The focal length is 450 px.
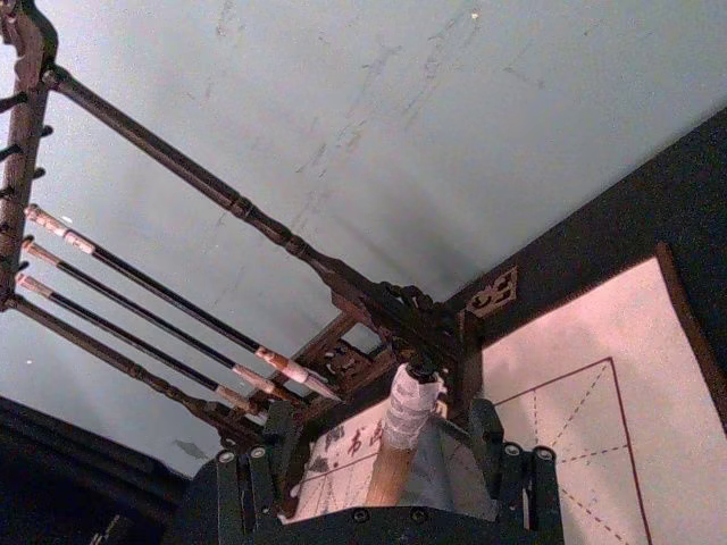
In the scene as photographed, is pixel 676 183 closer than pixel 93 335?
Yes

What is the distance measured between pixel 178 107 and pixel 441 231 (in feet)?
0.788

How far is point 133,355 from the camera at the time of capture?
64.6 centimetres

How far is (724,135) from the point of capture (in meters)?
0.258

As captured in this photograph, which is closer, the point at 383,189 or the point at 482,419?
the point at 482,419

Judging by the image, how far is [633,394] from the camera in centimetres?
21.3

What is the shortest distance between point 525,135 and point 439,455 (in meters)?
0.225

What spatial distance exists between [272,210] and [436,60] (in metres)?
0.196

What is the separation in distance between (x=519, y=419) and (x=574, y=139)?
7.62 inches

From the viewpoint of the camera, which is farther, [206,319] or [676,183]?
[206,319]

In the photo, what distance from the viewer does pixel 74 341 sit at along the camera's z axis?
0.408 meters

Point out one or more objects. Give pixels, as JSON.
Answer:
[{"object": "brush", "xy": [399, 443]}]

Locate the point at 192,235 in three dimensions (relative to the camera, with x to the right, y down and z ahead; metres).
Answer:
(-0.174, -0.039, 0.463)

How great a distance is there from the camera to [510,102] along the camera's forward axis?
0.303 meters

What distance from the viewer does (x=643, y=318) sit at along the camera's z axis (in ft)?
0.761

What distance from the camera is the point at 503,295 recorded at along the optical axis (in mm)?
349

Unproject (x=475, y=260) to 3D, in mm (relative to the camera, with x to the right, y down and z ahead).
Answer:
(102, -11, 401)

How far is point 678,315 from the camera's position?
0.698 feet
